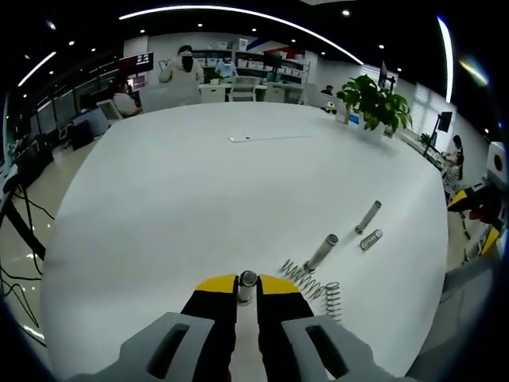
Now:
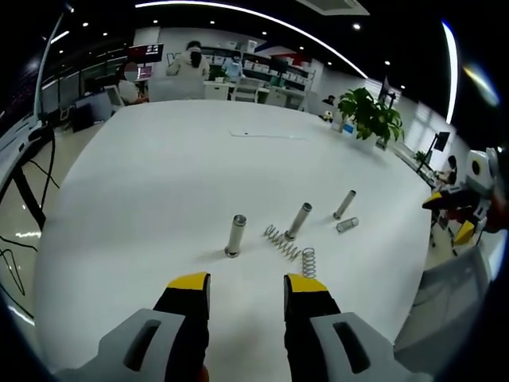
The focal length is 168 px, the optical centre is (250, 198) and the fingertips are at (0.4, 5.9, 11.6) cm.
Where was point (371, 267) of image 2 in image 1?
[396, 284]
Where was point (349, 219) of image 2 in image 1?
[372, 232]
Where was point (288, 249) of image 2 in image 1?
[309, 285]
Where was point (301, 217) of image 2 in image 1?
[325, 250]
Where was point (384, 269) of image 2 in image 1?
[409, 283]
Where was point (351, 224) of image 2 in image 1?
[375, 238]
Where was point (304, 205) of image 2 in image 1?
[328, 238]
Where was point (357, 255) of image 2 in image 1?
[382, 275]
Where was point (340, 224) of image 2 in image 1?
[364, 240]
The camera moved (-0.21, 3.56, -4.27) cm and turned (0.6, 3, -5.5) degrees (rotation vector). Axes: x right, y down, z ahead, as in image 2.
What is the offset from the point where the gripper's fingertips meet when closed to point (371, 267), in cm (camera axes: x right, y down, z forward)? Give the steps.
Match in image 1: (396, 284)
Lens distortion: too large to triangulate
Depth ≈ 19.8 cm
Right of the camera ≈ 18.8 cm
Down from the camera ≈ 10.7 cm
Offset = (right, down, depth) − fingertips = (18.8, 10.7, 19.8) − (0.4, 5.9, 11.6) = (18.4, 4.8, 8.2) cm
Between the fingers? no
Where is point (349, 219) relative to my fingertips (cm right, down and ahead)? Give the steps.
Match in image 1: (372, 232)
Lens distortion: too large to triangulate
Depth ≈ 25.9 cm
Right of the camera ≈ 17.4 cm
Down from the camera ≈ 3.6 cm
Offset = (right, down, depth) − fingertips = (17.4, 3.6, 25.9) − (0.4, 5.9, 11.6) = (17.0, -2.3, 14.3) cm
Between the fingers? no
